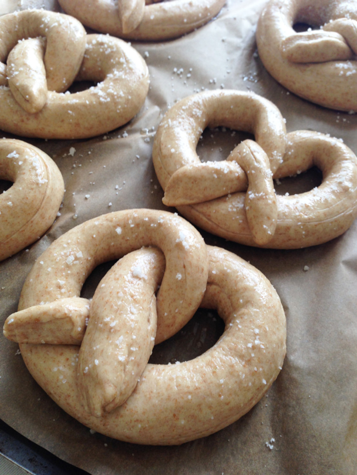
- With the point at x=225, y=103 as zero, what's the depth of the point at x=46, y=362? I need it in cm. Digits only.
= -8.2
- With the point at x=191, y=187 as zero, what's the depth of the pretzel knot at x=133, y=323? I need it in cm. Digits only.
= -4.9
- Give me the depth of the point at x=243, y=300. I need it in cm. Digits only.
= 23.4
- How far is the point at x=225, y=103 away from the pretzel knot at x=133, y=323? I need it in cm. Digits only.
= 15.2
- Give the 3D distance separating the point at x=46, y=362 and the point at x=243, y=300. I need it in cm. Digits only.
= 9.0
